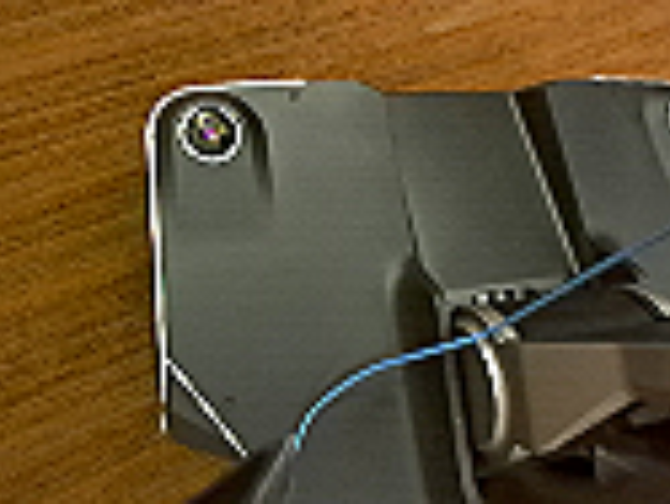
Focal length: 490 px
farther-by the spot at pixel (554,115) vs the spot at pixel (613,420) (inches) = 10
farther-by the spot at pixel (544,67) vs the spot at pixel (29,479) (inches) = 8
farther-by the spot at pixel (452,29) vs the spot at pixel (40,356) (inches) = 7
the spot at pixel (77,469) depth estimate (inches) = 26
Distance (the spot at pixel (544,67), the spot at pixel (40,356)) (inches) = 36
